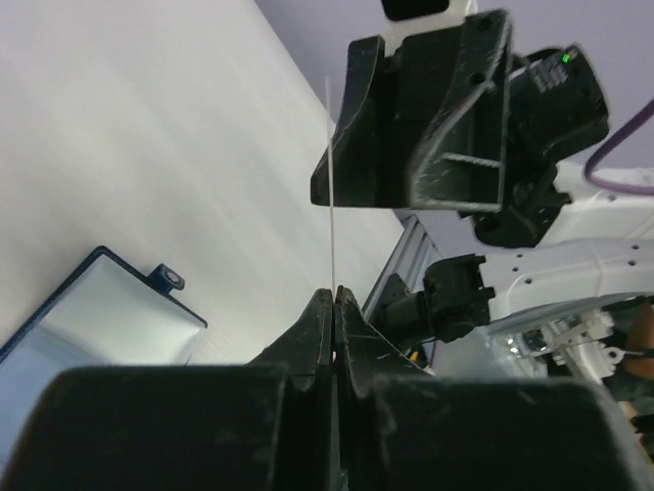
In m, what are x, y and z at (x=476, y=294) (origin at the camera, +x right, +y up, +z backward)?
(0.163, -0.054, -0.450)

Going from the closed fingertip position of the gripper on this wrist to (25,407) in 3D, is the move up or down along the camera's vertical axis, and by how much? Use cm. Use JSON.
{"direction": "down", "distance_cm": 7.2}

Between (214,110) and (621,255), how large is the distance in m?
0.476

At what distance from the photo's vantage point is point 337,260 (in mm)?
533

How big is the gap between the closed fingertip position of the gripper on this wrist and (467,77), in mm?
126

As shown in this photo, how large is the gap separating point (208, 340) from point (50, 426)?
32.5cm

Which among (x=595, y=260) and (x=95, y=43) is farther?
(x=595, y=260)

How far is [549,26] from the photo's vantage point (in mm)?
582

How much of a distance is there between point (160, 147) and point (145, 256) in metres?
0.119

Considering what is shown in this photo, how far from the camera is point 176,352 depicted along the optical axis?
0.988 feet

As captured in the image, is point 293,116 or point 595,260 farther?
point 293,116

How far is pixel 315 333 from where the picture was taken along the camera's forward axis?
0.319ft

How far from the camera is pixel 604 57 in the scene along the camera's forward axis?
58.0 cm

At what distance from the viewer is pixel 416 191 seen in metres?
0.155

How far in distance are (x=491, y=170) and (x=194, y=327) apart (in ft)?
0.810

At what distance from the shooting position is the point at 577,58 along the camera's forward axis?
0.250m

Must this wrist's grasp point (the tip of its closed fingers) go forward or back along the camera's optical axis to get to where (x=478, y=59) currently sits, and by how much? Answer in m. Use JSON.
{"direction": "forward", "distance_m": 0.043}

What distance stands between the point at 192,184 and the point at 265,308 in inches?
5.62

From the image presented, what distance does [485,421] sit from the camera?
1.21 inches

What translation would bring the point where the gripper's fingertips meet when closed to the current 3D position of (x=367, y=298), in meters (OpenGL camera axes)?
(0.048, -0.053, -0.405)

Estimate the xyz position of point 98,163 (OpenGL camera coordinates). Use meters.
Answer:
(-0.193, 0.068, -0.326)

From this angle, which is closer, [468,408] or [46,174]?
[468,408]

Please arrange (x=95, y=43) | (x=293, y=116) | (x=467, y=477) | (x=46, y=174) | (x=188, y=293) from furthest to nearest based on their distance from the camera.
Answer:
(x=293, y=116), (x=95, y=43), (x=188, y=293), (x=46, y=174), (x=467, y=477)

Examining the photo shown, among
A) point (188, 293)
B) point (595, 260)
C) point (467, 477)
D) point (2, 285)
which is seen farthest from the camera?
point (595, 260)

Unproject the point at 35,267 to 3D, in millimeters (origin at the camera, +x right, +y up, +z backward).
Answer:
(-197, -14, -261)

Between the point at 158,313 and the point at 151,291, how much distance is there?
19 mm

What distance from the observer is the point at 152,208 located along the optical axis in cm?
34.8
